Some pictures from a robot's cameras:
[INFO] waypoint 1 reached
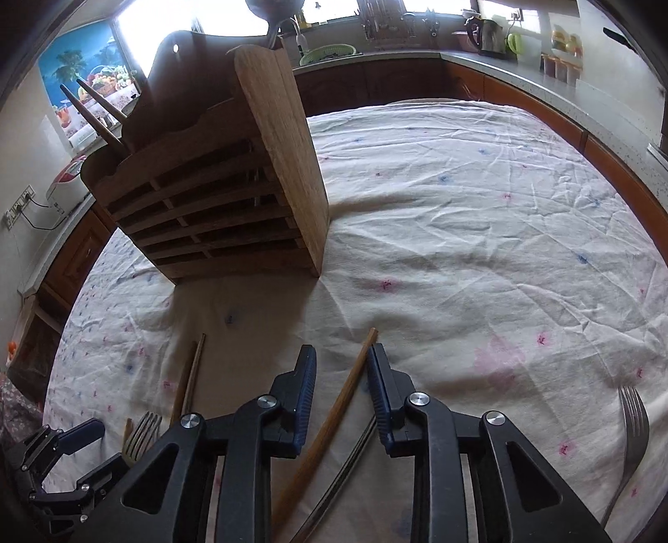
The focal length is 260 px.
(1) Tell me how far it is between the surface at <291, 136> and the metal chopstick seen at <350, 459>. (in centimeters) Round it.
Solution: about 16 cm
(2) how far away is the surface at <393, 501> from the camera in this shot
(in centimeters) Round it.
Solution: about 8 cm
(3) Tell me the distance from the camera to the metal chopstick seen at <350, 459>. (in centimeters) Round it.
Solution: about 10 cm
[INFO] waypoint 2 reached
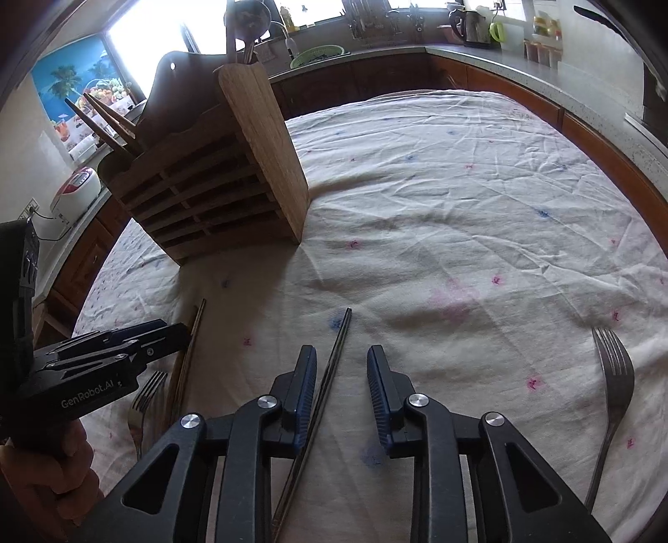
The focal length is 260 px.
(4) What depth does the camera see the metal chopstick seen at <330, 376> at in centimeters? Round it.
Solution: about 13 cm
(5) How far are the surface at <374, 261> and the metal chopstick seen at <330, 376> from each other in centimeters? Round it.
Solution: about 8 cm
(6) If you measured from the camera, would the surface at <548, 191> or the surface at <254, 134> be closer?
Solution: the surface at <254, 134>
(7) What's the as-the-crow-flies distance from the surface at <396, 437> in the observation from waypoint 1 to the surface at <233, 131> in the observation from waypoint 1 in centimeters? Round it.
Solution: about 13 cm
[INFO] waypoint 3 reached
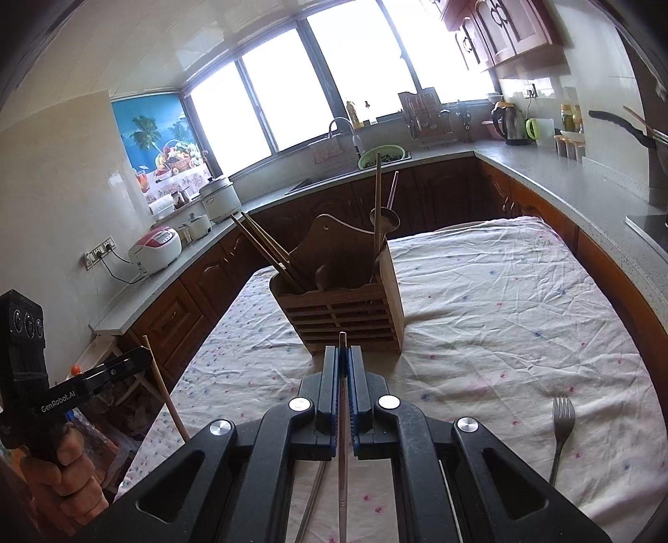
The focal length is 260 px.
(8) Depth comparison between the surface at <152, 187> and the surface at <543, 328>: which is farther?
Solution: the surface at <152, 187>
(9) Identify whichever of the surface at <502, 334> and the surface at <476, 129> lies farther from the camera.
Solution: the surface at <476, 129>
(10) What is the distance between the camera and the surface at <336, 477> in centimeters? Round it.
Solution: about 22 cm
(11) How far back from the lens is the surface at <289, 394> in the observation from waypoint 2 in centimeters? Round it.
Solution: about 8 cm
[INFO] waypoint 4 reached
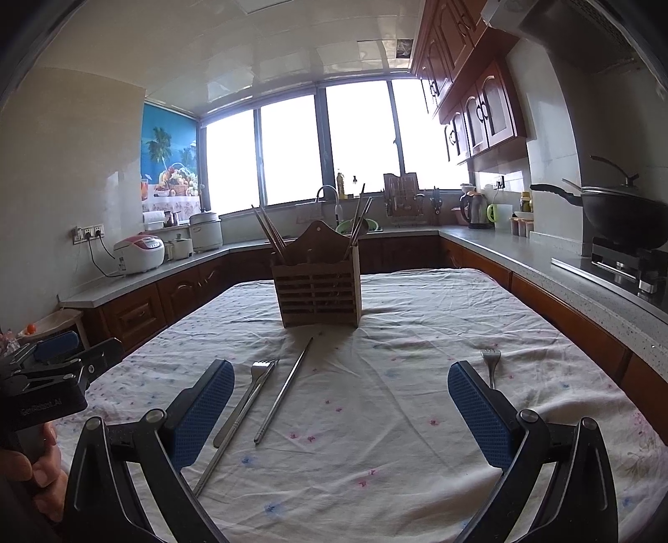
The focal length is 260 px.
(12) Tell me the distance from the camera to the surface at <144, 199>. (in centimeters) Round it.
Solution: about 153 cm
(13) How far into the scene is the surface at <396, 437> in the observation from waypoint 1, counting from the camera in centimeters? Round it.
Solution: about 7 cm
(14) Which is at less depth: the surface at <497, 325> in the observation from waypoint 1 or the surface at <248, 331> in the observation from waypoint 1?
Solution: the surface at <497, 325> in the observation from waypoint 1
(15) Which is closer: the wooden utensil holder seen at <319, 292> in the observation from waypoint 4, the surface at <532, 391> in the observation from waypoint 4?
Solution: the surface at <532, 391> in the observation from waypoint 4
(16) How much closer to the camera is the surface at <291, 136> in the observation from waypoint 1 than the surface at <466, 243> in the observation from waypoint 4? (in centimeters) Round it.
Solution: 83 cm
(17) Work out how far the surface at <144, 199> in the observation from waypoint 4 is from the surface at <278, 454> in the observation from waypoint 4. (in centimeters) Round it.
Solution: about 219 cm
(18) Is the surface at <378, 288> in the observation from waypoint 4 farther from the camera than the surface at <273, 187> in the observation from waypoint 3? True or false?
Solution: false
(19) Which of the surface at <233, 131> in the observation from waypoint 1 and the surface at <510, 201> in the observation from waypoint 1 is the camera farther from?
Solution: the surface at <510, 201> in the observation from waypoint 1
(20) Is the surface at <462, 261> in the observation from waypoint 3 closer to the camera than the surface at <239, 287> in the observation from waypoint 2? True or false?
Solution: false
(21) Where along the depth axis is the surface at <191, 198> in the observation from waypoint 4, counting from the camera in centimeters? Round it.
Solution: about 215 cm
